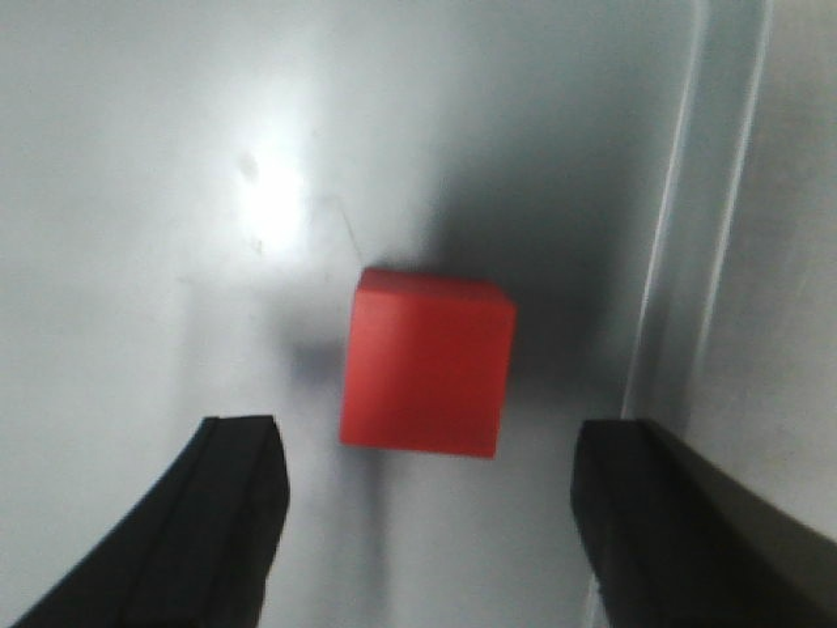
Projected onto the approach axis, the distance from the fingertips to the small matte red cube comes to 2 cm.
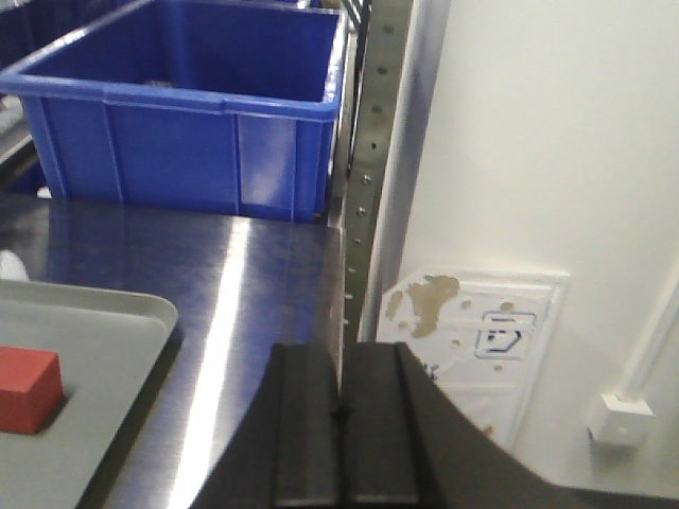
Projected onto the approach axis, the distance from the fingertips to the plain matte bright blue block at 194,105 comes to 43 cm.
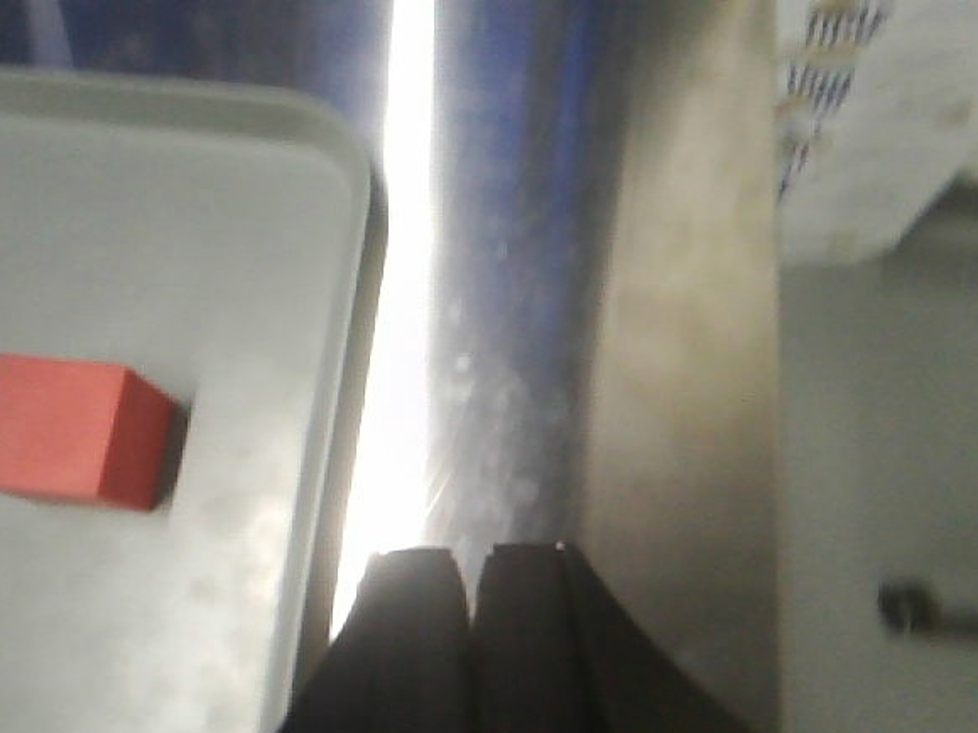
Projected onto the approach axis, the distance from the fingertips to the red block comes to 9 cm.
